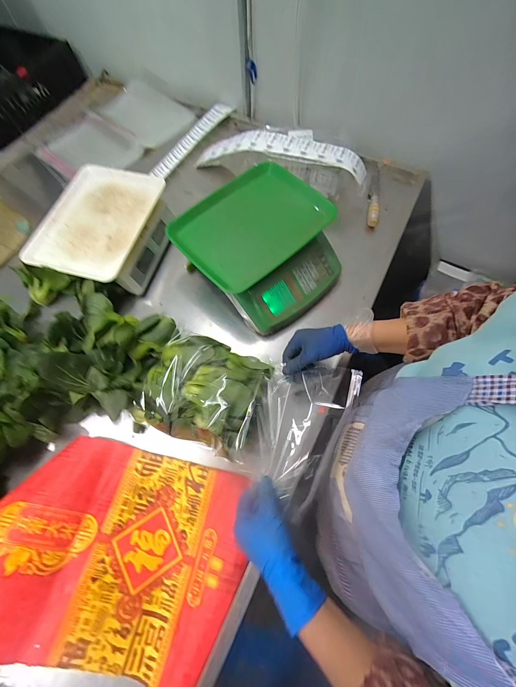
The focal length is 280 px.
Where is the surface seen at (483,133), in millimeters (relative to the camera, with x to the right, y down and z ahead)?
(480, -447, 594)

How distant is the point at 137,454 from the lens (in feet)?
1.621

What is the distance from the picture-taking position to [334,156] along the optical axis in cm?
62.8

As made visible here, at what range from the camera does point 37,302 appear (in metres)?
0.599

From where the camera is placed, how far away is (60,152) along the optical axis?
79.4 cm

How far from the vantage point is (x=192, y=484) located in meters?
0.471

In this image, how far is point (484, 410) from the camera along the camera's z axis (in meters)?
0.214

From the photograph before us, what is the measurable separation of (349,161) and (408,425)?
0.619 meters

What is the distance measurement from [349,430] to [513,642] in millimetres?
295

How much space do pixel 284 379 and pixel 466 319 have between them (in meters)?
0.272

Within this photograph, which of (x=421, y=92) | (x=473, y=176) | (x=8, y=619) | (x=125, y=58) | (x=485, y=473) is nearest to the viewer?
(x=485, y=473)

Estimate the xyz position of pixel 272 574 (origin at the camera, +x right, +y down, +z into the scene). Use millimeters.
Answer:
(17, 260, 314)

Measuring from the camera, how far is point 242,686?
0.961 m

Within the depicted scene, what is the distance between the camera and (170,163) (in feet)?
2.507

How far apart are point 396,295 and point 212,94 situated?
88.6cm

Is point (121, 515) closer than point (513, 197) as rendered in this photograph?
Yes

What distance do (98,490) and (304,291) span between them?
510 mm

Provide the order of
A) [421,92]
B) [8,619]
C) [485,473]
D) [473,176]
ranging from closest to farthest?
[485,473] → [8,619] → [421,92] → [473,176]

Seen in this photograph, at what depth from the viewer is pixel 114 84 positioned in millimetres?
889

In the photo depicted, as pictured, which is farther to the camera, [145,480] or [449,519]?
[145,480]

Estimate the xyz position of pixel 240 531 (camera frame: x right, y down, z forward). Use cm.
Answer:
(-2.2, 24.0, 35.5)

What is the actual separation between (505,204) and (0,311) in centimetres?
119.6

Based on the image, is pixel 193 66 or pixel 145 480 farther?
pixel 193 66
